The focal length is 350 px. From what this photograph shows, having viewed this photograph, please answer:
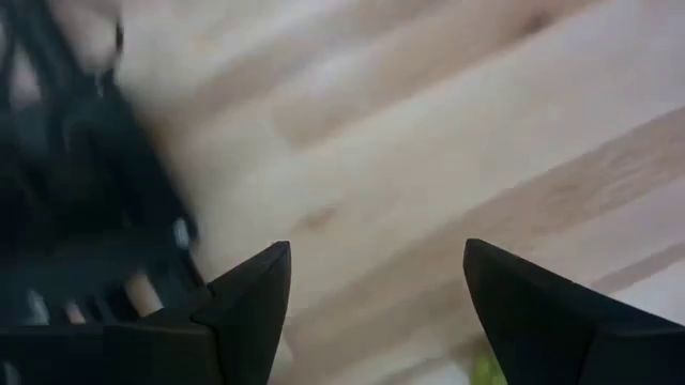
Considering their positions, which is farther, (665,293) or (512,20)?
(665,293)

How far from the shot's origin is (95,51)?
0.230 meters

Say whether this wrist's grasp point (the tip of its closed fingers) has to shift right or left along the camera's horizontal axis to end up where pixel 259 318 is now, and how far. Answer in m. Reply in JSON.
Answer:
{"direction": "left", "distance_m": 0.029}

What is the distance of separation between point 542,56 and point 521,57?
0.046 feet

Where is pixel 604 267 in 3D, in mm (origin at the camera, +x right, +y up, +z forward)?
(190, -53, 251)

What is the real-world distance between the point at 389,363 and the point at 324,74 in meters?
0.214

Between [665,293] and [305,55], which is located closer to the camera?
[305,55]

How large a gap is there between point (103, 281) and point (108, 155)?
0.265ft

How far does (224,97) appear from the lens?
0.768ft

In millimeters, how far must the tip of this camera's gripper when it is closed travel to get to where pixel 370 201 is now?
135

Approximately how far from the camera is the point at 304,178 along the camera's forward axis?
24.1 centimetres

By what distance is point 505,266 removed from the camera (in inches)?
3.28

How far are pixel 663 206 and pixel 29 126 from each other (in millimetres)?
427

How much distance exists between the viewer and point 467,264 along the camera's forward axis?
106mm

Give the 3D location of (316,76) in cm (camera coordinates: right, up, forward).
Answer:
(-2.0, 8.1, 23.3)

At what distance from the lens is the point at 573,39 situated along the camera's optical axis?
0.231 m

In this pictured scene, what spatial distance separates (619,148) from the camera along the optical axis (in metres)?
0.240

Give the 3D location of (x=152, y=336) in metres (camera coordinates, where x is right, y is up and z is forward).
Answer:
(-0.024, -0.017, 0.043)

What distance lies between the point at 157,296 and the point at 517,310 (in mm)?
230

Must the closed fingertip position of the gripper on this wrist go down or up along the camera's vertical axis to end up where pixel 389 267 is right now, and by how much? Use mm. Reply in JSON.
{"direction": "down", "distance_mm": 33}

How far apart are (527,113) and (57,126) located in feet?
0.996

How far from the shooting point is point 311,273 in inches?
9.82

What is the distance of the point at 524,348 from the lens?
7.6 centimetres

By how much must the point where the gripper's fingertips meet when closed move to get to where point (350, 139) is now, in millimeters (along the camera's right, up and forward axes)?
(-7, 58, 129)

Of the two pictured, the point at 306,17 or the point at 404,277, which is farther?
the point at 404,277
